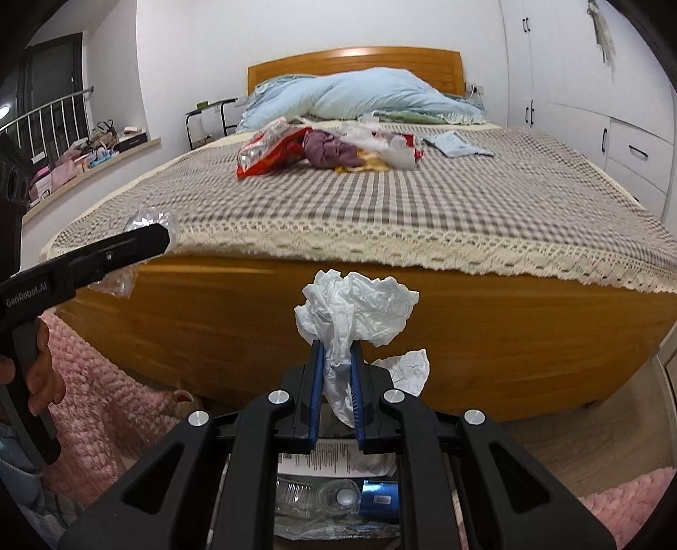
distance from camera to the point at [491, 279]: 18.3cm
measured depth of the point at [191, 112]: 158.6cm
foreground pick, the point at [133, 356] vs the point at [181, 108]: The point at [133, 356]
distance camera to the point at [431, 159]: 39.5cm
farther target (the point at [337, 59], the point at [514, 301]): The point at [337, 59]
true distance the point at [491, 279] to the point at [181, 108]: 247.9cm
